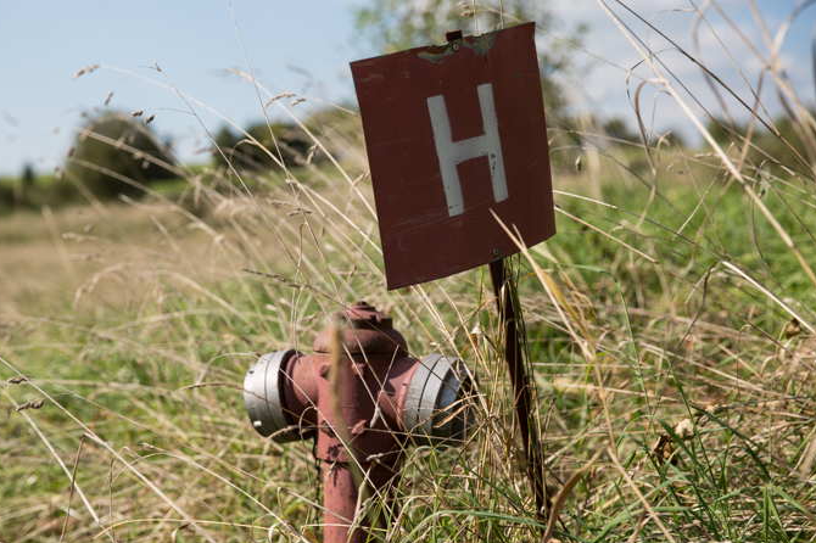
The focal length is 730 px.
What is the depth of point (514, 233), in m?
0.847
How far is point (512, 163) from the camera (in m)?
0.834
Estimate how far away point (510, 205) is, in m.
0.836
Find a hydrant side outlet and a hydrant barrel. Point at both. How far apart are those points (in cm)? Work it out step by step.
Hydrant side outlet: at (270, 398), depth: about 98.1 cm
Hydrant barrel: at (358, 416), depth: about 94.9 cm
Offset across the image: about 11.9 cm
Depth offset = 98.1 - 94.9 = 3.2 cm
Straight-line distance = sqrt(offset across the image^2 + depth offset^2) = sqrt(11.9^2 + 3.2^2) = 12.3 cm
